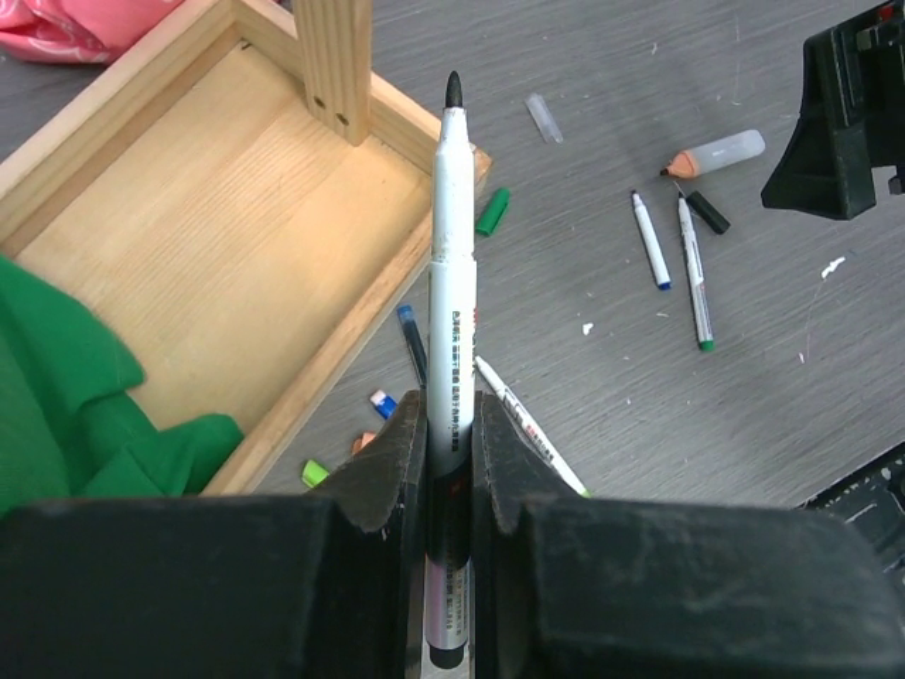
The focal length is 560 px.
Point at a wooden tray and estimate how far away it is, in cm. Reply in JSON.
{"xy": [234, 211], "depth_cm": 39.4}
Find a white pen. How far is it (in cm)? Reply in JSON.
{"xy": [645, 225], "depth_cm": 44.5}
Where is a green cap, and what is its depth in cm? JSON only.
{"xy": [491, 215], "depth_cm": 42.1}
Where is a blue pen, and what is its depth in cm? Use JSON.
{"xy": [378, 399], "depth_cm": 37.8}
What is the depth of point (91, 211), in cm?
37.8
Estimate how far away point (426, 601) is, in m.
0.130
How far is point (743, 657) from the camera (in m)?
0.029
